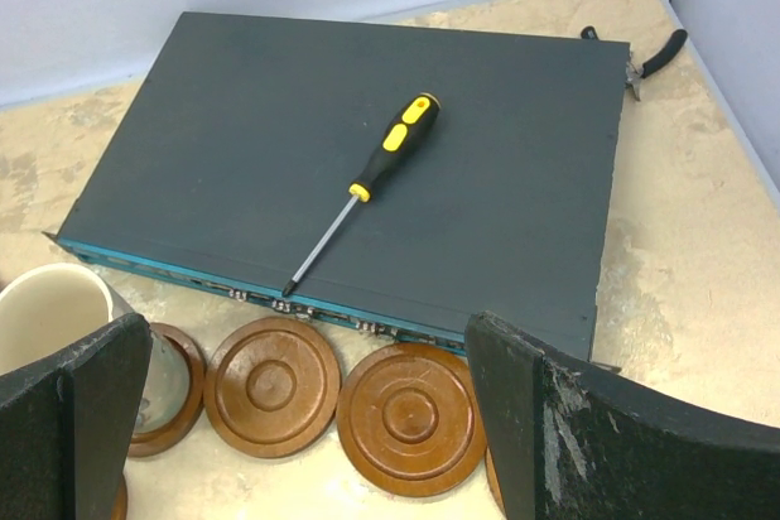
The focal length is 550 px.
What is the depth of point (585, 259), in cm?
38.3
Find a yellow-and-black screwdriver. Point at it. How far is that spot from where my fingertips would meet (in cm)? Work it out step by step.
Where the fingertips would meet: at (307, 322), depth ≈ 15.0 cm
Yellow-and-black screwdriver: at (412, 124), depth ≈ 43.0 cm
Forward = object depth - fingertip depth = 43.0 - 15.0 = 28.0 cm
Right of the fingertips ≈ 7.9 cm
Down from the fingertips ≈ -12.7 cm
Distance = √(forward² + right² + down²) = √(28.0² + 7.9² + (-12.7)²) = 31.7 cm
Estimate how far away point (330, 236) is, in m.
0.425
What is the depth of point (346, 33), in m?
0.524
